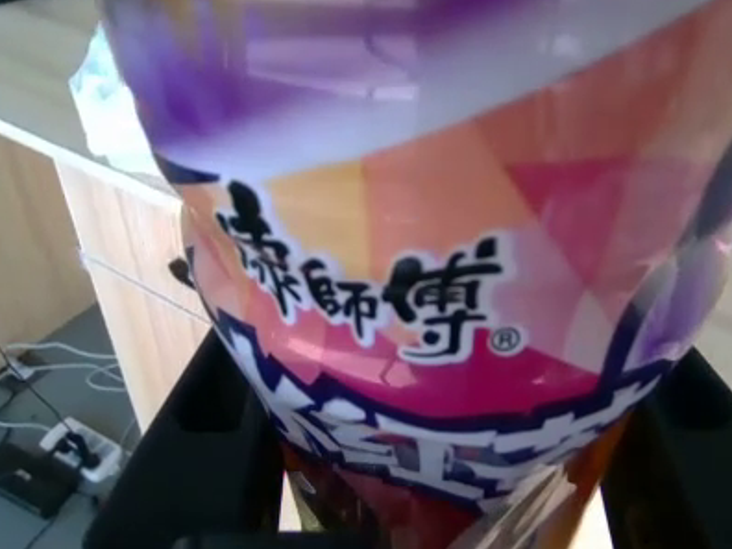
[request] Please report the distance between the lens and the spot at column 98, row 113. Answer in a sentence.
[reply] It's about 0.46 meters away.
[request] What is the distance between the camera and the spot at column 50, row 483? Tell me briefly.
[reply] Maybe 1.27 meters.
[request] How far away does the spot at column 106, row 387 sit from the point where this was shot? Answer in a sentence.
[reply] I'd say 1.48 meters.
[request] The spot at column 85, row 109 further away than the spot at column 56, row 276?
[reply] nope
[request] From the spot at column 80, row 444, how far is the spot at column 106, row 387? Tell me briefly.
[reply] Just about 0.17 meters.
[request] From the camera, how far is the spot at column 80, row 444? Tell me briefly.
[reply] 1.33 meters or so.
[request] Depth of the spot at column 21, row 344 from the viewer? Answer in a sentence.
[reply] It's 1.54 meters away.
